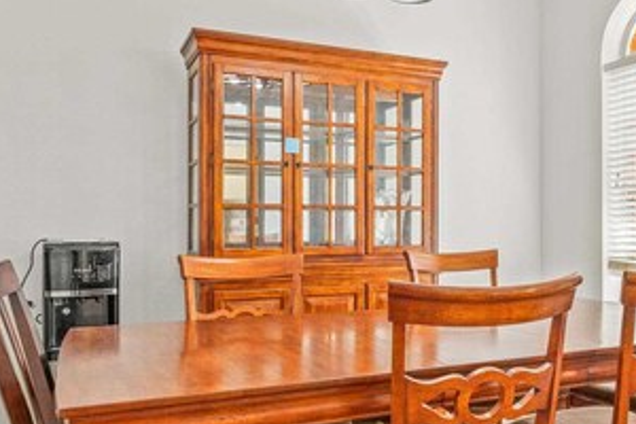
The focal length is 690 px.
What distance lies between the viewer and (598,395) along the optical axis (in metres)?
2.42

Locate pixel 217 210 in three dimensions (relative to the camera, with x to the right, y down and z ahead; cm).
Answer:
(-46, 0, 337)

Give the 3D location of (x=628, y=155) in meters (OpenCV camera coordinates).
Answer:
(1.87, -0.34, 3.90)

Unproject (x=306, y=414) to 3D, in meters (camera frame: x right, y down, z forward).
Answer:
(-0.02, 0.46, 1.56)

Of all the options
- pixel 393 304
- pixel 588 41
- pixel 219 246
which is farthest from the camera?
pixel 588 41

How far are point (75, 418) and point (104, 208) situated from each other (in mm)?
2352

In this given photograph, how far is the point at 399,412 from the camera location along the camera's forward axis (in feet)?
4.91

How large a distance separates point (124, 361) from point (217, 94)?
181 cm

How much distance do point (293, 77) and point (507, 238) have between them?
74.2 inches

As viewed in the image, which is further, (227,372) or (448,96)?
(448,96)

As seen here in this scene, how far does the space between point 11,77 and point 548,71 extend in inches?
125

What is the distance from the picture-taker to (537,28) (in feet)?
15.1

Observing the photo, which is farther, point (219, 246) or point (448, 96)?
point (448, 96)

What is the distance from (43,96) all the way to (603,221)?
3.18 metres

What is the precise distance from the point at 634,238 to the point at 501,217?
2.97 ft

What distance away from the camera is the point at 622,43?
13.2 ft

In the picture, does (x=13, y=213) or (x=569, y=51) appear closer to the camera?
(x=13, y=213)

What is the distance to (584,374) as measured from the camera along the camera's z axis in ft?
5.84

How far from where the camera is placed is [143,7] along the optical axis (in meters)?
3.76

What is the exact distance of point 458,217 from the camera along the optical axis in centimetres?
438

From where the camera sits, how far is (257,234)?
3477 millimetres

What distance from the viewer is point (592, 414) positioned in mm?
2020

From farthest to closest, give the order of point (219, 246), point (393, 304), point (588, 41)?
point (588, 41), point (219, 246), point (393, 304)
